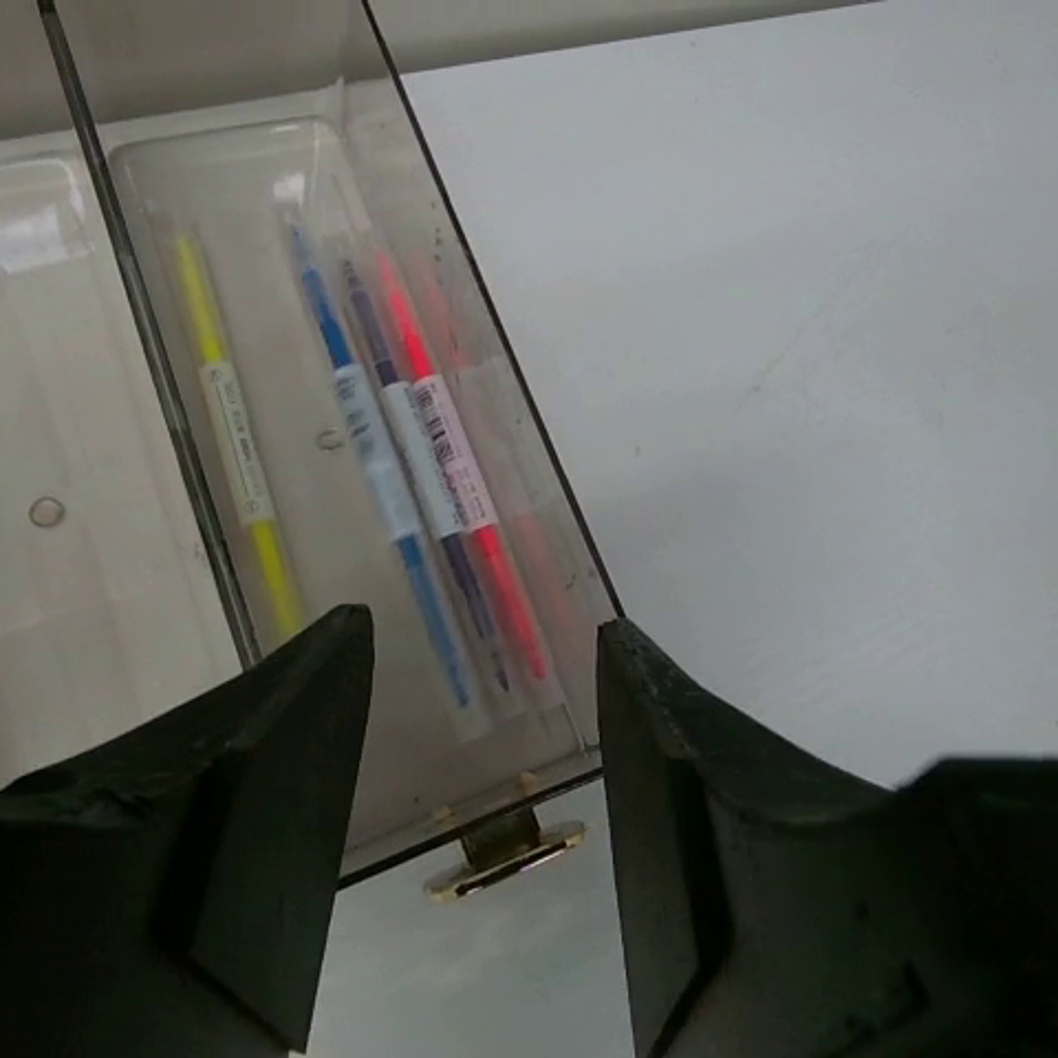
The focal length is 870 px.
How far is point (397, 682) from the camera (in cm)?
23.6
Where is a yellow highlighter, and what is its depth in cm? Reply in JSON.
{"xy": [217, 373], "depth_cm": 24.8}
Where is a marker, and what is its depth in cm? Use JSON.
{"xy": [437, 408], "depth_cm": 25.6}
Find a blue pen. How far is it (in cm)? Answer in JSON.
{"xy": [441, 508], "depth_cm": 24.6}
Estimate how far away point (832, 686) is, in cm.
26.5
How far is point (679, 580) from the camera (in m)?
0.264
